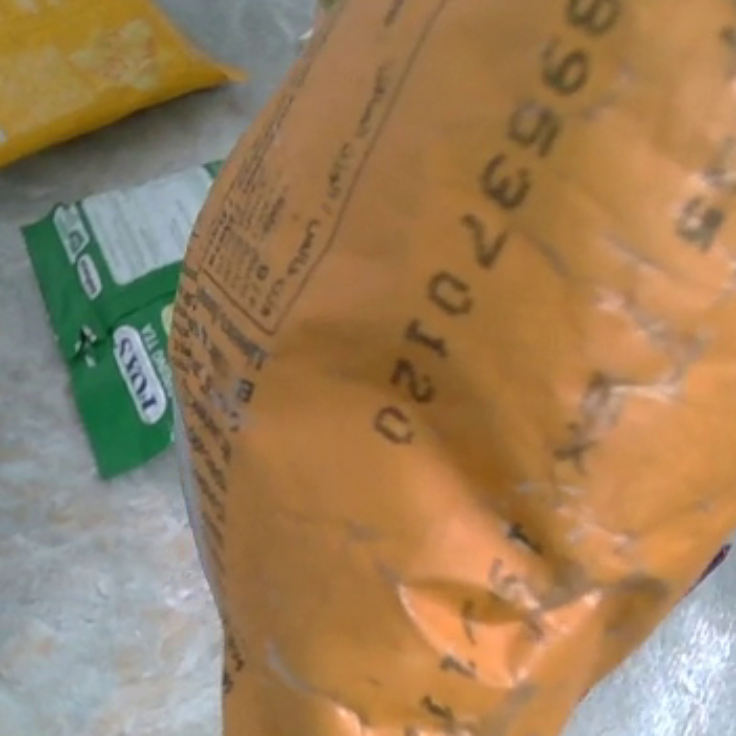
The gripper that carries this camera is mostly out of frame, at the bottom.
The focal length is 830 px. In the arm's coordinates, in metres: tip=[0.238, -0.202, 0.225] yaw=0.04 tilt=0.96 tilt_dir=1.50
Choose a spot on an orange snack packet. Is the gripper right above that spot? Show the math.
Orange snack packet: pixel (531, 286)
Spot straight below the gripper: (361, 714)
Gap right in the picture ≈ 0.003 m
Gap up in the picture ≈ 0.018 m
Picture right, in the arm's axes = (cos(yaw), sin(yaw)) = (cos(0.04), sin(0.04)) = (0.999, 0.040)
Picture up, in the arm's axes = (-sin(yaw), cos(yaw)) = (-0.040, 0.999)
Move = gap right × picture right + gap up × picture up = 0.003 × (0.999, 0.040) + 0.018 × (-0.040, 0.999) = (0.002, 0.018) m
Goal = tip + move = (0.238, -0.202) + (0.002, 0.018) = (0.240, -0.184) m
Distance to move = √(0.002² + 0.018²) = 0.018 m
Lined up (within 0.02 m)? 0.018 < 0.02, so yes
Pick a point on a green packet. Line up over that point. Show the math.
Green packet: pixel (107, 250)
Spot straight below the gripper: (361, 714)
Gap right in the picture ≈ -0.078 m
Gap up in the picture ≈ 0.214 m
Picture right, in the arm's axes = (cos(yaw), sin(yaw)) = (cos(0.04), sin(0.04)) = (0.999, 0.040)
Picture up, in the arm's axes = (-sin(yaw), cos(yaw)) = (-0.040, 0.999)
Move = gap right × picture right + gap up × picture up = -0.078 × (0.999, 0.040) + 0.214 × (-0.040, 0.999) = (-0.086, 0.211) m
Goal = tip + move = (0.238, -0.202) + (-0.086, 0.211) = (0.152, 0.009) m
Distance to move = √((-0.086)² + 0.211²) = 0.228 m
Already lined up (within 0.02 m)? 0.228 ≥ 0.02, so no
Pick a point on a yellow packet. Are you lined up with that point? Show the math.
Yellow packet: pixel (38, 49)
Spot straight below the gripper: (361, 714)
Gap right in the picture ≈ -0.125 m
Gap up in the picture ≈ 0.327 m
Picture right, in the arm's axes = (cos(yaw), sin(yaw)) = (cos(0.04), sin(0.04)) = (0.999, 0.040)
Picture up, in the arm's axes = (-sin(yaw), cos(yaw)) = (-0.040, 0.999)
Move = gap right × picture right + gap up × picture up = -0.125 × (0.999, 0.040) + 0.327 × (-0.040, 0.999) = (-0.138, 0.322) m
Goal = tip + move = (0.238, -0.202) + (-0.138, 0.322) = (0.100, 0.120) m
Distance to move = √((-0.138)² + 0.322²) = 0.350 m
Lined up (within 0.02 m)? 0.350 ≥ 0.02, so no
